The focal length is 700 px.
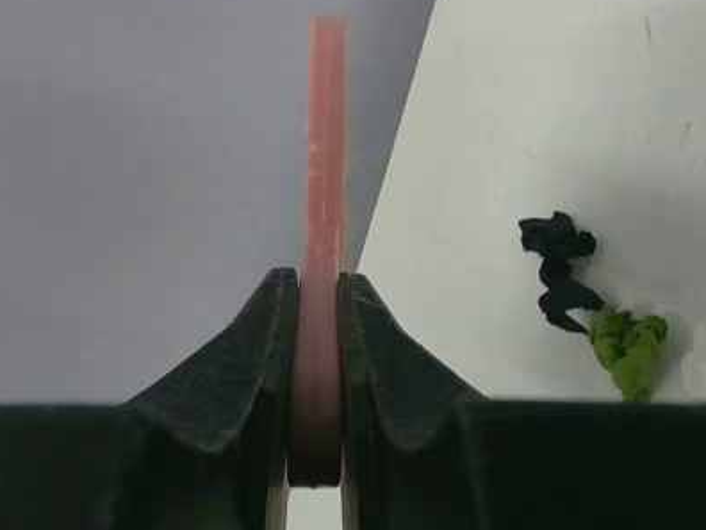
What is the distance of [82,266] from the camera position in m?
0.458

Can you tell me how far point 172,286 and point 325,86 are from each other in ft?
1.142

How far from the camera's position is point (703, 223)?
29.4 cm

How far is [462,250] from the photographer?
41.6 cm

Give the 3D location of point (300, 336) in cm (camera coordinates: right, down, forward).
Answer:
(-0.9, 1.1, 11.7)

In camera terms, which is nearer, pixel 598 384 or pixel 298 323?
pixel 298 323

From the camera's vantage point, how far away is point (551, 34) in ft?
1.282

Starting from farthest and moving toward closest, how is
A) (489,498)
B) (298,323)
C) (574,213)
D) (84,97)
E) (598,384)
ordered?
(84,97) → (574,213) → (598,384) → (298,323) → (489,498)

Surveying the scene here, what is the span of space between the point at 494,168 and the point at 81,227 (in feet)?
0.871

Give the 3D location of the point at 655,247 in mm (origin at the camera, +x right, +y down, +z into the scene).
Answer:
(132, -8, 311)

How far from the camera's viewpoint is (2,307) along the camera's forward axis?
0.438 metres

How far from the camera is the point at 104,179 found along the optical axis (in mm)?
453

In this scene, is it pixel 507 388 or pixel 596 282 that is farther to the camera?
pixel 507 388

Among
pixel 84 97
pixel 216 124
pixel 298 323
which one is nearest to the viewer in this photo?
pixel 298 323

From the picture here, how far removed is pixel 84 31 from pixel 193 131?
95 mm

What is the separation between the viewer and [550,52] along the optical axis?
1.277 feet

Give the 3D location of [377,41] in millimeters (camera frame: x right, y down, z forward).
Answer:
(19, -173, 533)

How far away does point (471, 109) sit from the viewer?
1.433 feet

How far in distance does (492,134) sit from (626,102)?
92 mm

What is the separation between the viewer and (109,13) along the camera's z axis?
0.432 metres

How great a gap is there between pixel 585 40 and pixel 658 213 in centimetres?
11.2

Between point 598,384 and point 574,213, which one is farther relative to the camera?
point 574,213

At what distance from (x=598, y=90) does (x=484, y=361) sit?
6.04 inches
